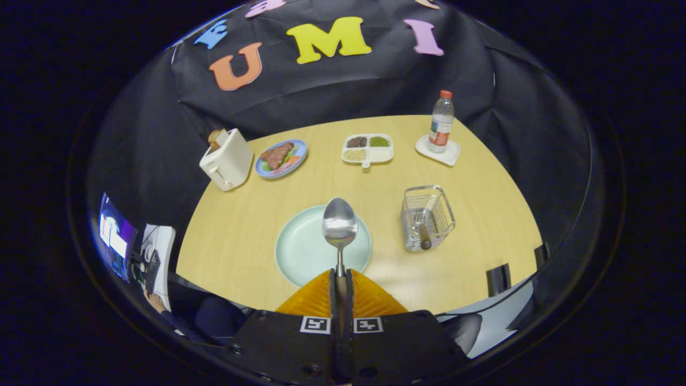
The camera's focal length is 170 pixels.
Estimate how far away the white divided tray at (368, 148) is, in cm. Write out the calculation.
Physical size ~ 16.0 cm
Edge pixels: (341, 151), (393, 151)
Size in the image = 393 - 341 = 52 px
Distance = focal length * physical size / size in the image = 170 * 16.0 / 52 = 52.3 cm
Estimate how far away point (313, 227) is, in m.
0.368
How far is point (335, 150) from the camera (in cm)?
55.7
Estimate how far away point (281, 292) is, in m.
0.284
